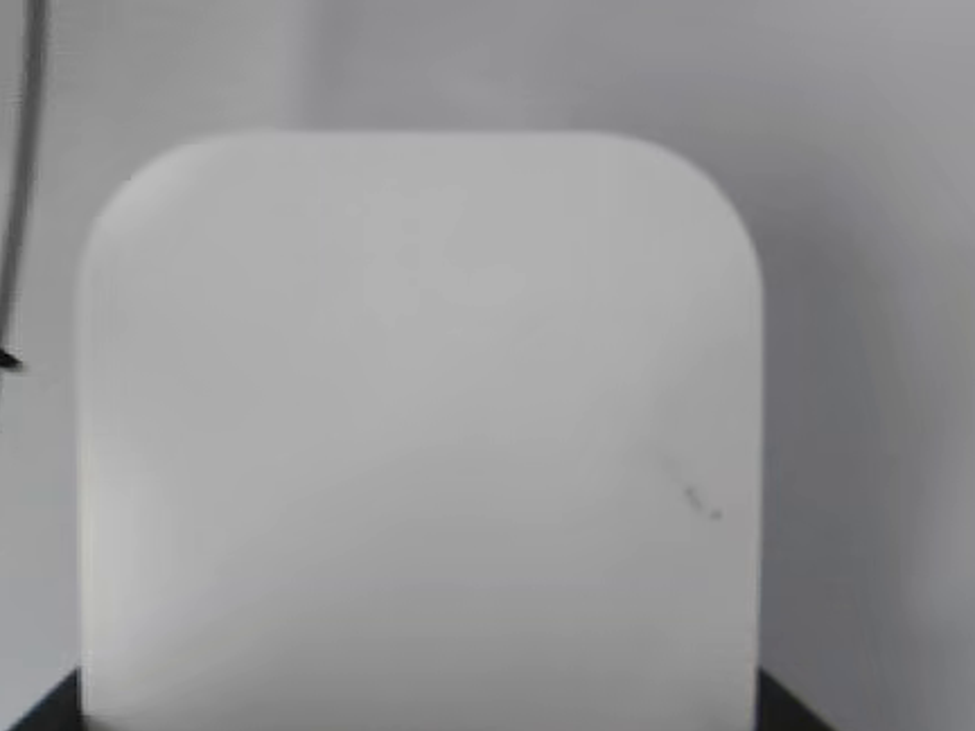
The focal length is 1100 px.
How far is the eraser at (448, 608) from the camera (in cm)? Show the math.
Actual size ≈ 6.0 cm
Edges: (82, 608), (757, 608)
Size in pixels = 757 - 82 = 675 px
Depth = focal length · actual size / size in pixels = 1100 · 6.0 / 675 = 9.8 cm
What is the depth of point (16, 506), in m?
0.179
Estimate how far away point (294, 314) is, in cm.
9.7
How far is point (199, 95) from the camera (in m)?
0.164
